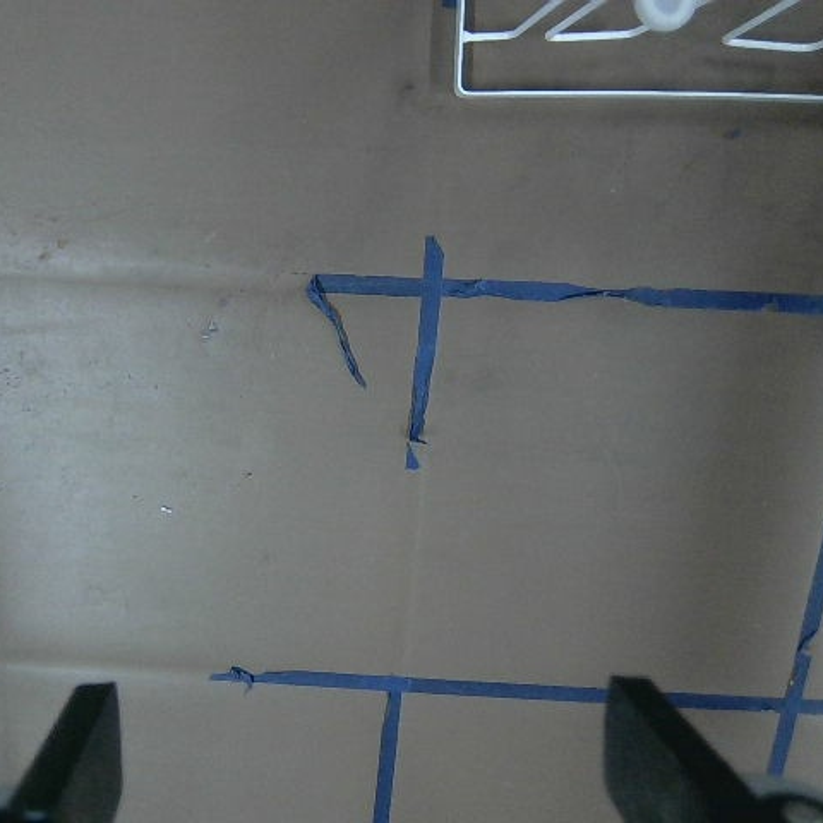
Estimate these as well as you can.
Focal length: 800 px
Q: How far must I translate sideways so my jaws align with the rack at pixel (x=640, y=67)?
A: Right by 15.5 cm
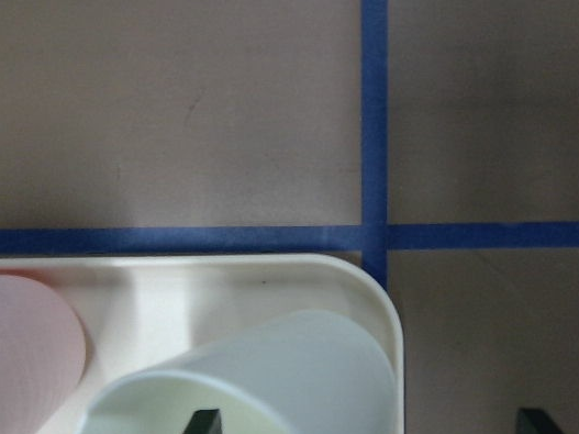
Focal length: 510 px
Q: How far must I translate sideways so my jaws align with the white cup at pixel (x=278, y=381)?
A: Left by 2.9 cm
